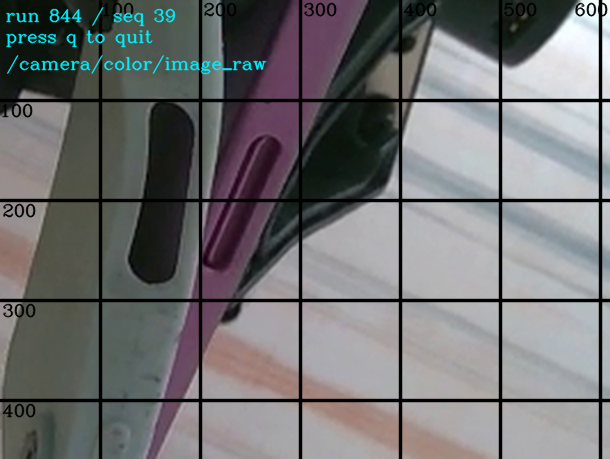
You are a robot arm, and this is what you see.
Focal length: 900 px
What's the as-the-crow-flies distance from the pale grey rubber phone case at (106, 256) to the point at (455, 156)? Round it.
About 78 centimetres.
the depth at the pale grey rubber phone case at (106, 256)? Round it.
About 9 centimetres.
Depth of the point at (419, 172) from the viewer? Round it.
About 84 centimetres.
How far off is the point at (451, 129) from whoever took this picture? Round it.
About 84 centimetres.
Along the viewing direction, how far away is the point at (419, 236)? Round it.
About 85 centimetres.
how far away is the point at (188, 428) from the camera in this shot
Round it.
About 82 centimetres.
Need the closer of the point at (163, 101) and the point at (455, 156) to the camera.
The point at (163, 101).
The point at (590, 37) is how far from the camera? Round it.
About 86 centimetres.
